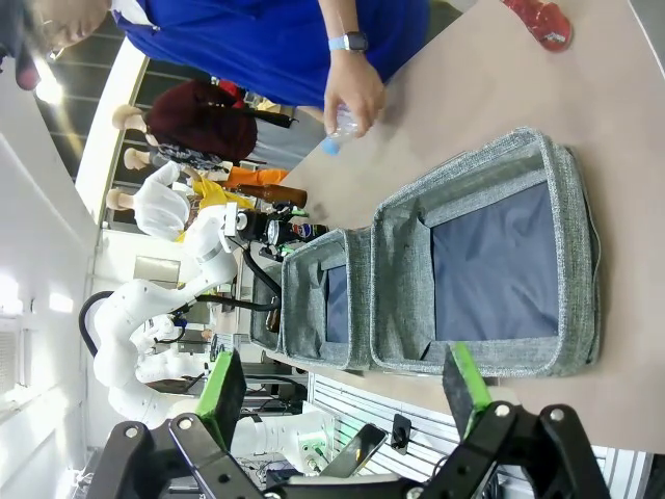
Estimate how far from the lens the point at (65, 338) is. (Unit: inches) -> around 150.0in
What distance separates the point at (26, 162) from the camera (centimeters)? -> around 240.8cm
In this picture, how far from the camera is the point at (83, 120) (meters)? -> around 4.639m
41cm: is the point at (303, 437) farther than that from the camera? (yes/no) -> yes
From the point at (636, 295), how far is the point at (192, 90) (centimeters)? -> around 219.0cm
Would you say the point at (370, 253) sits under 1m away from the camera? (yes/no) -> yes
